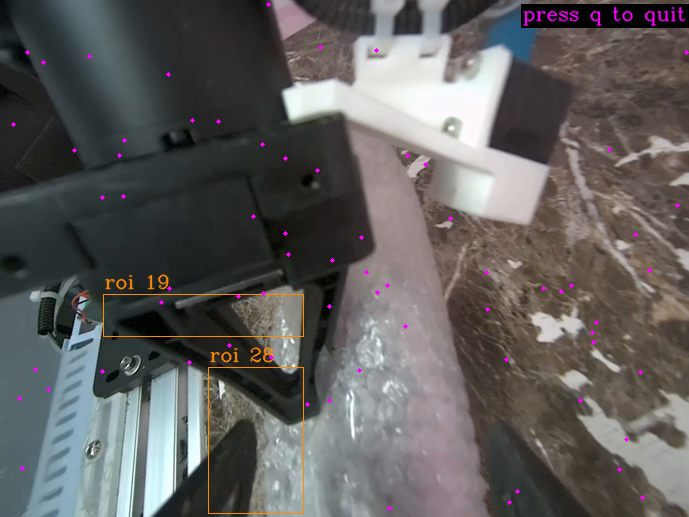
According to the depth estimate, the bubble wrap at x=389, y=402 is 0.11 m from the camera.
